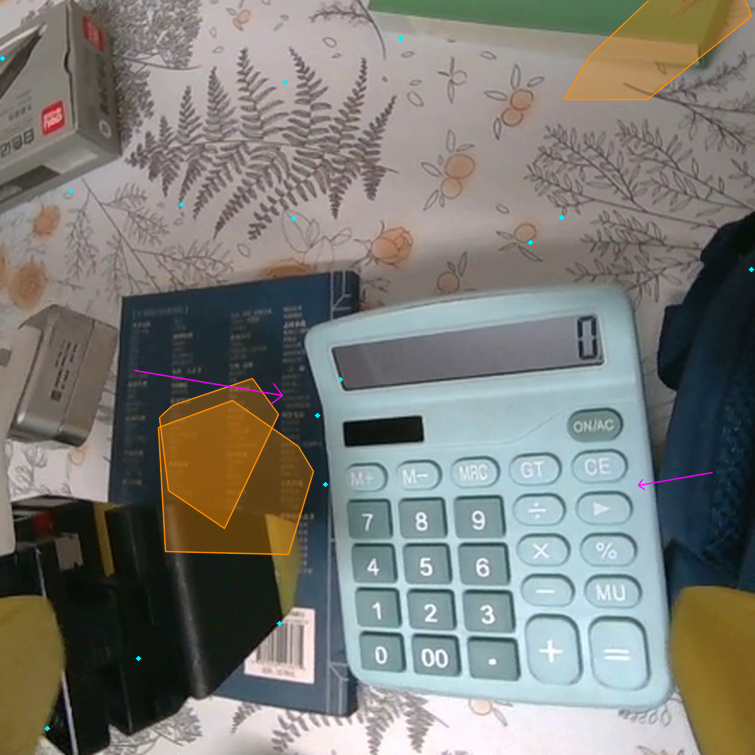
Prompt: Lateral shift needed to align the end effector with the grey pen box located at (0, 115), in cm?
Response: Around 19.6 cm to the left.

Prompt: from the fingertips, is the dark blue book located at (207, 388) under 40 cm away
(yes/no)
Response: yes

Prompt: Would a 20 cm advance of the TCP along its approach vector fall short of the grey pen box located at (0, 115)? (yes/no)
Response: yes

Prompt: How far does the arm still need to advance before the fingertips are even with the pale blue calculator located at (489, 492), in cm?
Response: I'd say 12.8 cm.

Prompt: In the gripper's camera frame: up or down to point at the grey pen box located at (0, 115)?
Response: Up, as the camera sees it.

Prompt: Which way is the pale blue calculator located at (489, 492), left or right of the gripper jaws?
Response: Right.

